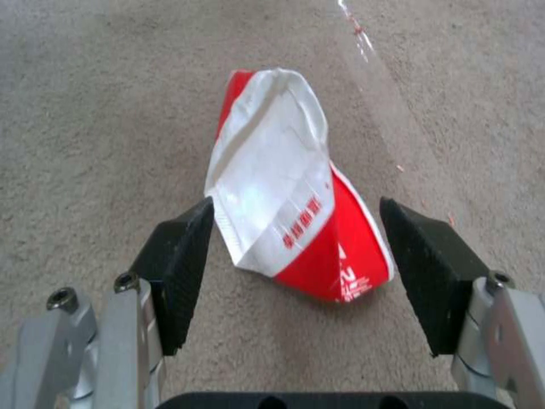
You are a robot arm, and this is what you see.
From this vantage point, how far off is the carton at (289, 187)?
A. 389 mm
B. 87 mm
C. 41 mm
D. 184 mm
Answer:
D. 184 mm
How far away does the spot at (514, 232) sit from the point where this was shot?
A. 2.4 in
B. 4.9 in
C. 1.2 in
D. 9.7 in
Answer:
D. 9.7 in
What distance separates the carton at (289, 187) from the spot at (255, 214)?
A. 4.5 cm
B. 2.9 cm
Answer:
B. 2.9 cm
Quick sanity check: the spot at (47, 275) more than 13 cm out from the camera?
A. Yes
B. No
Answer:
A. Yes
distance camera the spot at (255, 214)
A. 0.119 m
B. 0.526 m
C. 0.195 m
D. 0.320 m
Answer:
C. 0.195 m
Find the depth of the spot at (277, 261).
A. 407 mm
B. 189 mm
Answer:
B. 189 mm
